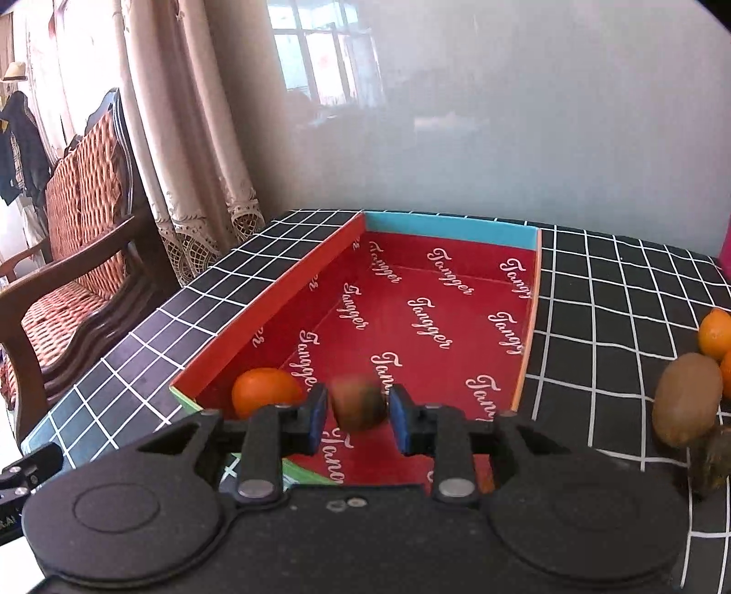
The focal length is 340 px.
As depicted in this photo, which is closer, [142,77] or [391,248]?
[391,248]

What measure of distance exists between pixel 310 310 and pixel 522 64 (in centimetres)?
37.2

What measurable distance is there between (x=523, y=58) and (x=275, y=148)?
0.426m

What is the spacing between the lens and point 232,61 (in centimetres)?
46.6

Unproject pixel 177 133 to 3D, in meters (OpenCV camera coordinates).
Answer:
(-0.313, -0.306, 0.472)

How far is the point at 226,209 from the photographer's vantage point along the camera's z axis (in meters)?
0.594

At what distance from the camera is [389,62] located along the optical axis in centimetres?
36.7

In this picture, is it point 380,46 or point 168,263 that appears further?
point 168,263

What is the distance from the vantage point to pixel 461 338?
240mm

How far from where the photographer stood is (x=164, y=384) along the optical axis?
0.830ft

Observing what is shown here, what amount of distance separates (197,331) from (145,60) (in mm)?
489

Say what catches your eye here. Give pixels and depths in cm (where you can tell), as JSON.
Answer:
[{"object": "orange", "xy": [265, 393], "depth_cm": 18.0}, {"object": "kiwi", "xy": [357, 408]}, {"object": "checked bench", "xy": [617, 302], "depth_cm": 23.7}, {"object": "red-lined box", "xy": [439, 229], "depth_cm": 29.2}]

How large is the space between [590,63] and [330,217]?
0.420 m

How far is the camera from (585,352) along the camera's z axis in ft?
0.675

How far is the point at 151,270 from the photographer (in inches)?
25.52

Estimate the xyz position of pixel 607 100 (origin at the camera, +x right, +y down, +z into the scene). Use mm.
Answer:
(290, -243, 256)

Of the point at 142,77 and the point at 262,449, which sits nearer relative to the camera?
the point at 262,449

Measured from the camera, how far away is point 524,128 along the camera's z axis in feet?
1.104
